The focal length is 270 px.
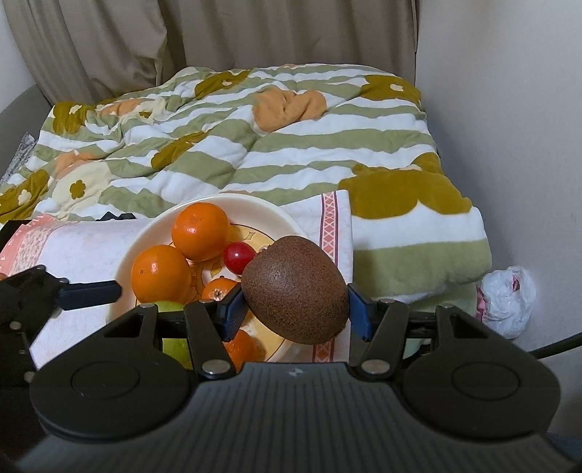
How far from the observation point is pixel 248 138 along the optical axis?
687 millimetres

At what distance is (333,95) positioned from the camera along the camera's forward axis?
76.0 cm

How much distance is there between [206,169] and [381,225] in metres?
0.410

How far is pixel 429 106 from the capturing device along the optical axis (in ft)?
2.962

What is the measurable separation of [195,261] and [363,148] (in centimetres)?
50.3

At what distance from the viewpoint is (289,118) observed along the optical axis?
0.726 meters

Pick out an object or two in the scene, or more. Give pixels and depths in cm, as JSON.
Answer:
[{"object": "brown kiwi", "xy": [294, 290], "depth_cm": 11.8}, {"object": "white plastic bag", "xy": [506, 301], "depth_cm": 42.1}]

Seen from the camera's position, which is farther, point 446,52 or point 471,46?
point 446,52

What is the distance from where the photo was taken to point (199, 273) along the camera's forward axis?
248 millimetres

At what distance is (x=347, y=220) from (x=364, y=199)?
0.161 meters

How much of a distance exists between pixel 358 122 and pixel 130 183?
2.124 ft

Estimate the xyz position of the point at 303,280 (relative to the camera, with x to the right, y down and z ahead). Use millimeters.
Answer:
(4, 25, 119)

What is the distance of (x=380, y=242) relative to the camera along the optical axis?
379 mm

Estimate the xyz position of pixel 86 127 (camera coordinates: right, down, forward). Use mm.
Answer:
(-848, -390, 811)

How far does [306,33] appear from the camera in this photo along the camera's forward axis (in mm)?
1015

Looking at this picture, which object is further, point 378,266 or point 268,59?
point 268,59

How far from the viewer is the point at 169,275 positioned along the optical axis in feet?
0.656
